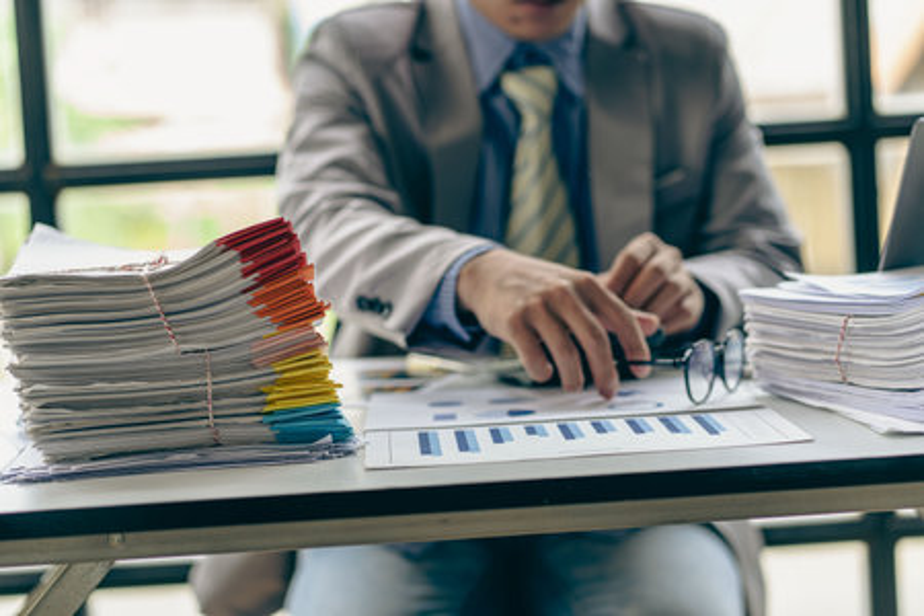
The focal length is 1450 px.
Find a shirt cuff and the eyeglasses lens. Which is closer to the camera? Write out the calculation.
Shirt cuff: pixel (446, 311), depth ≈ 141.6 cm
Eyeglasses lens: pixel (701, 370), depth ≈ 127.0 cm
Depths: 127.0 < 141.6
Closer to the camera: eyeglasses lens
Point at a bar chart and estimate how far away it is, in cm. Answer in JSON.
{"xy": [575, 438], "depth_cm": 115.4}
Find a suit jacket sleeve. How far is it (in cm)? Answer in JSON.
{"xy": [364, 177], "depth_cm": 169.2}
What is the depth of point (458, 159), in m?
1.728
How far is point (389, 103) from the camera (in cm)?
175.1
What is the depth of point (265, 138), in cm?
212.0
